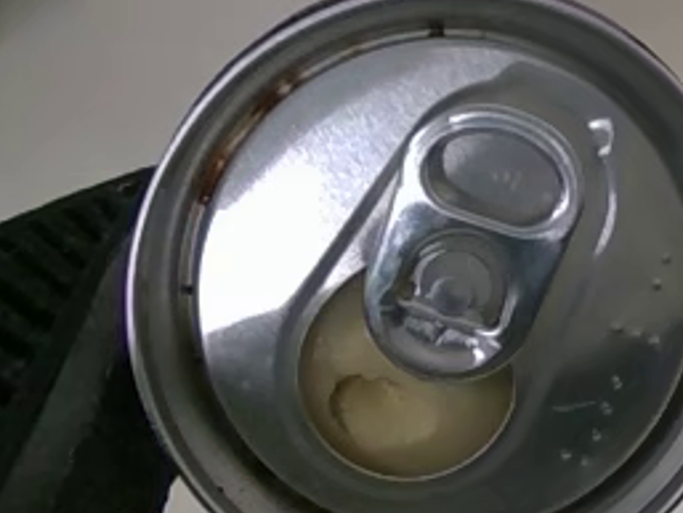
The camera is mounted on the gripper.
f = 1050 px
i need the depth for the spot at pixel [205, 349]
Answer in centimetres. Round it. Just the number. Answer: 10
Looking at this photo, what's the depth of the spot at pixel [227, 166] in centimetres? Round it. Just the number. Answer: 10
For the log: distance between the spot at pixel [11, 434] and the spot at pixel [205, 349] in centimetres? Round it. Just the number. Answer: 2
